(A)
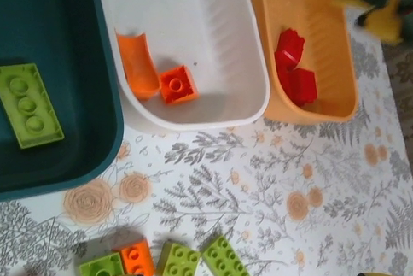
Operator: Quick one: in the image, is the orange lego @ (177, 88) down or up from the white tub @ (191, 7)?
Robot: down
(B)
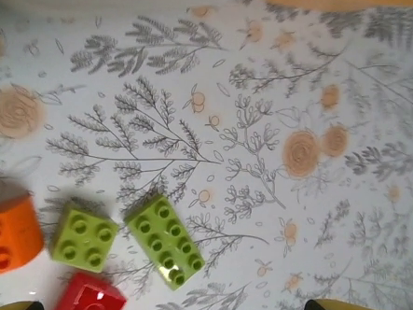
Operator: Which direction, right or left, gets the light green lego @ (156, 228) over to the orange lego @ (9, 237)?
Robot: left
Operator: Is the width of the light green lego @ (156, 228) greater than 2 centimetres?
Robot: yep
